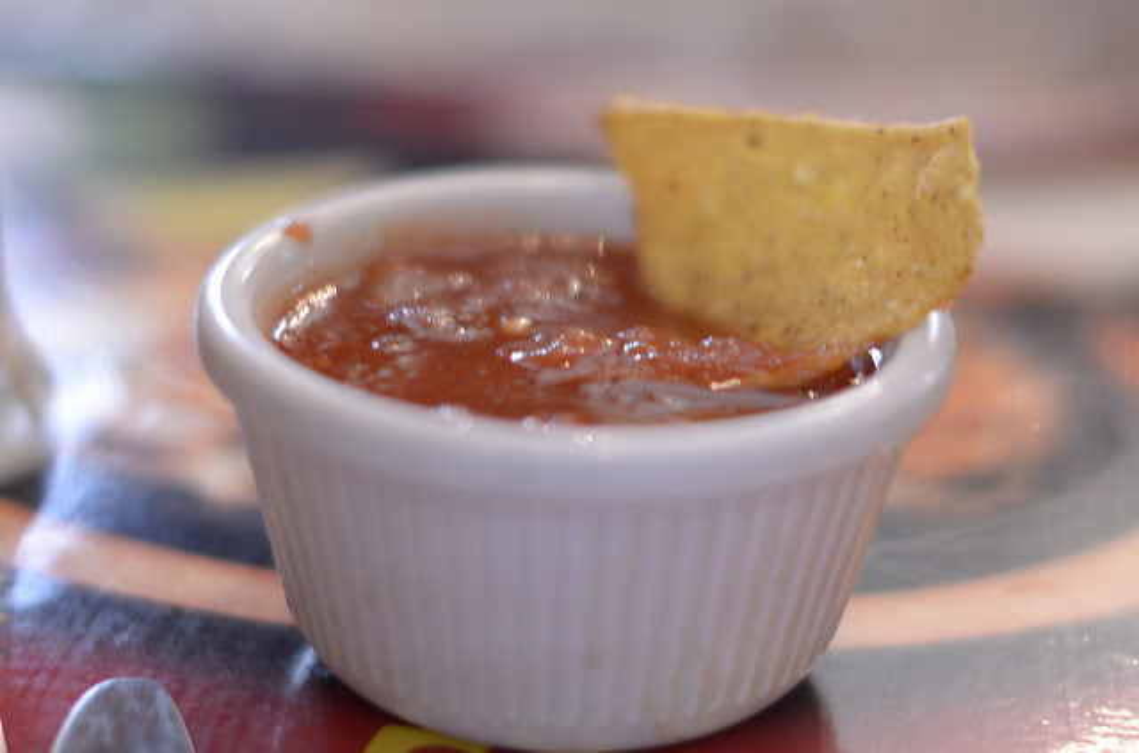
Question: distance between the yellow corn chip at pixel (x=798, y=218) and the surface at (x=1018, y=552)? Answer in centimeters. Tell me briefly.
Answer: About 5.1 cm, straight-line.

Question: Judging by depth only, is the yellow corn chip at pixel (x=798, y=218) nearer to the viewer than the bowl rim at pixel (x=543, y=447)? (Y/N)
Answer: N

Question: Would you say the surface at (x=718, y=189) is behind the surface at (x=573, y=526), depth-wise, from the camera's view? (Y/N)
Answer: Y

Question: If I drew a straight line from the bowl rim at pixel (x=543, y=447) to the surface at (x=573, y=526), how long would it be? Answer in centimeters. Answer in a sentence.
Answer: The distance is about 0.8 cm.

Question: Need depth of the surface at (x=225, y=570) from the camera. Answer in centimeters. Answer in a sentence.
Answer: That's 19.8 cm.

